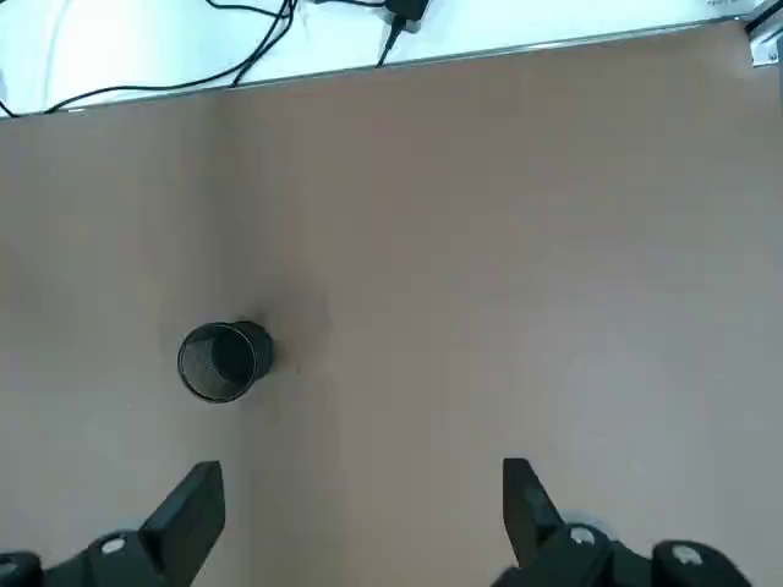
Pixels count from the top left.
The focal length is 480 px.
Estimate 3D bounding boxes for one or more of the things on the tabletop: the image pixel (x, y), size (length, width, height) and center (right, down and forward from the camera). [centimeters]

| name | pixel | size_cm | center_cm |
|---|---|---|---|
| black mesh pen holder | [218, 362] | [9.6, 9.0, 8.2] | [-19.5, 8.1, 58.0] |

